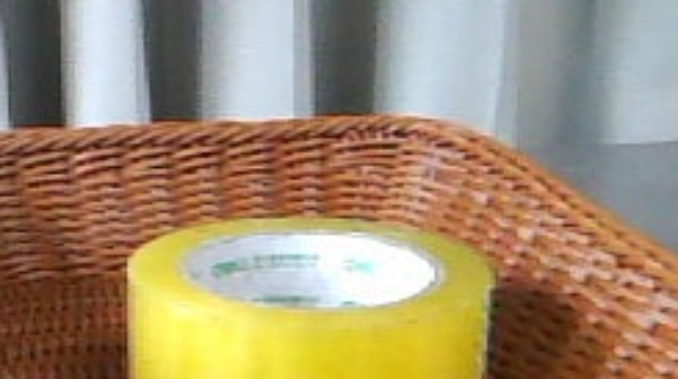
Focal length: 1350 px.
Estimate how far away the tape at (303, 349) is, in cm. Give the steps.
Actual span ≈ 10.3 cm
Edges: (131, 351), (482, 351)
Span in the image = 482 − 131 = 351 px
Distance = focal length × actual span / span in the image = 1350 × 10.3 / 351 = 39.6 cm
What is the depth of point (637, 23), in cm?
80.1
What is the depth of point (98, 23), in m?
0.748
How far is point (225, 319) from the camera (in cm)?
37.1
